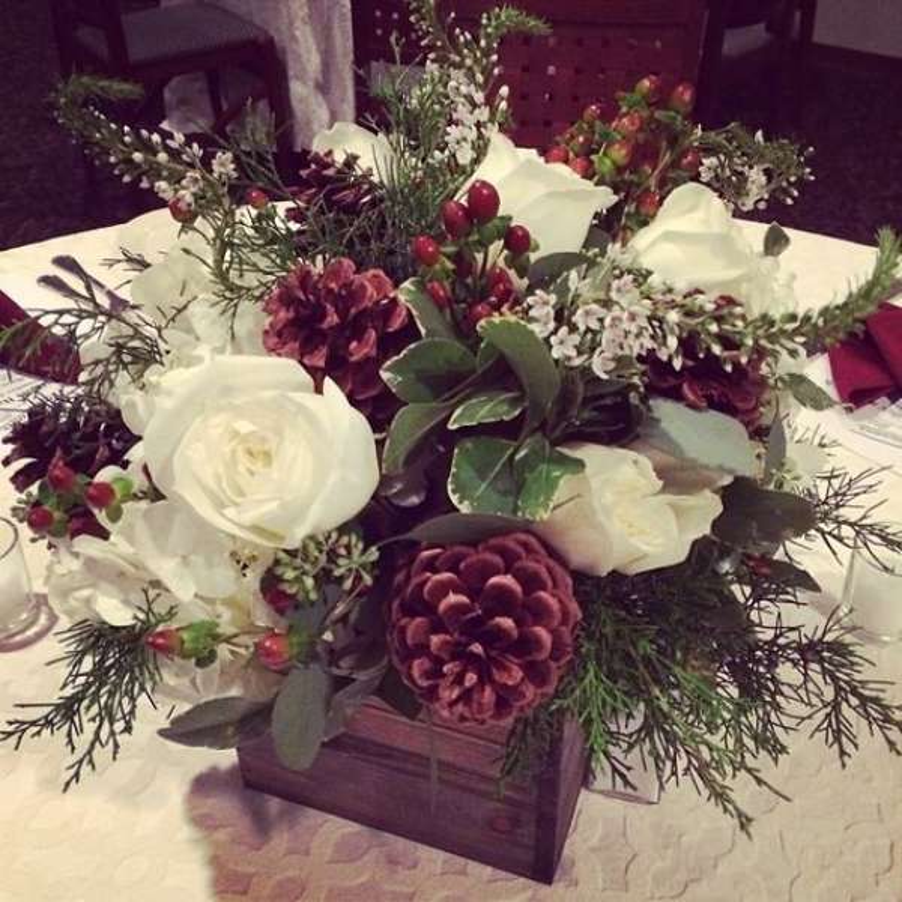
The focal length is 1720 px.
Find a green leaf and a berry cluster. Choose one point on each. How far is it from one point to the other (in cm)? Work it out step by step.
Green leaf: at (463, 528), depth ~ 63.7 cm
Berry cluster: at (474, 257), depth ~ 67.9 cm
Gap in the image plane ~ 10.5 cm
Depth gap = 67.9 - 63.7 = 4.2 cm
Straight-line distance = sqrt(gap in the image plane**2 + depth gap**2) = sqrt(10.5**2 + 4.2**2) = 11.3 cm
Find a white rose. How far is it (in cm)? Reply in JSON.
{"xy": [257, 448], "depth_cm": 63.8}
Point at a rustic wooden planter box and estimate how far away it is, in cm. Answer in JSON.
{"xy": [427, 811], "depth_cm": 80.4}
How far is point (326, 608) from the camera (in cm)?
66.6
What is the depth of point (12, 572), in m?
0.920
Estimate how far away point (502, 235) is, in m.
0.666
